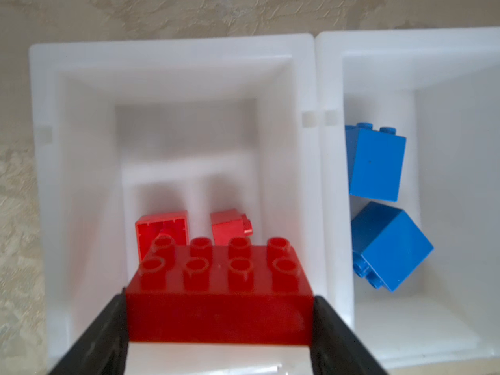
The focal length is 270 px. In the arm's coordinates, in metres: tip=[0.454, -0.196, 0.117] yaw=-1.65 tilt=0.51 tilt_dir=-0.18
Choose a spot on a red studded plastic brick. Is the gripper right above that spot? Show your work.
Red studded plastic brick: at (231, 294)
Spot straight below the gripper: (220, 314)
Gap right in the picture ≈ 0.003 m
Gap up in the picture ≈ 0.010 m
Picture right, in the arm's axes = (cos(yaw), sin(yaw)) = (cos(-1.65), sin(-1.65)) = (-0.079, -0.997)
Picture up, in the arm's axes = (-sin(yaw), cos(yaw)) = (0.997, -0.079)
Move = gap right × picture right + gap up × picture up = 0.003 × (-0.079, -0.997) + 0.010 × (0.997, -0.079) = (0.010, -0.004) m
Target = tip + move = (0.454, -0.196) + (0.010, -0.004) = (0.464, -0.200) m
Length of the move = √(0.010² + (-0.004)²) = 0.011 m
Lined up (within 0.02 m)? 0.011 < 0.02, so yes
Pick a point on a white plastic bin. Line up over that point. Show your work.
White plastic bin: at (486, 95)
Spot straight below the gripper: (220, 314)
Gap right in the picture ≈ 0.155 m
Gap up in the picture ≈ 0.088 m
Picture right, in the arm's axes = (cos(yaw), sin(yaw)) = (cos(-1.65), sin(-1.65)) = (-0.079, -0.997)
Picture up, in the arm's axes = (-sin(yaw), cos(yaw)) = (0.997, -0.079)
Move = gap right × picture right + gap up × picture up = 0.155 × (-0.079, -0.997) + 0.088 × (0.997, -0.079) = (0.075, -0.161) m
Target = tip + move = (0.454, -0.196) + (0.075, -0.161) = (0.529, -0.357) m
Length of the move = √(0.075² + (-0.161)²) = 0.178 m
Lined up before the move (within 0.02 m)? 0.178 ≥ 0.02, so no
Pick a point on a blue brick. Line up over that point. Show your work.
Blue brick: at (391, 246)
Spot straight below the gripper: (220, 314)
Gap right in the picture ≈ 0.111 m
Gap up in the picture ≈ 0.005 m
Picture right, in the arm's axes = (cos(yaw), sin(yaw)) = (cos(-1.65), sin(-1.65)) = (-0.079, -0.997)
Picture up, in the arm's axes = (-sin(yaw), cos(yaw)) = (0.997, -0.079)
Move = gap right × picture right + gap up × picture up = 0.111 × (-0.079, -0.997) + 0.005 × (0.997, -0.079) = (-0.004, -0.111) m
Target = tip + move = (0.454, -0.196) + (-0.004, -0.111) = (0.450, -0.307) m
Length of the move = √((-0.004)² + (-0.111)²) = 0.111 m
Lined up before the move (within 0.02 m)? 0.111 ≥ 0.02, so no
